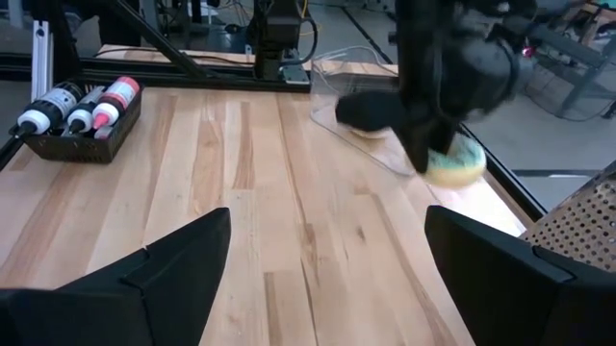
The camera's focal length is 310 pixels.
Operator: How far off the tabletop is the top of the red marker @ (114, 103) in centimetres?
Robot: 7.2 cm
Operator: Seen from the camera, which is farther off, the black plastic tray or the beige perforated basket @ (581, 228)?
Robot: the black plastic tray
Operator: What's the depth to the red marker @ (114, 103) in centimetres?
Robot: 42.5 cm
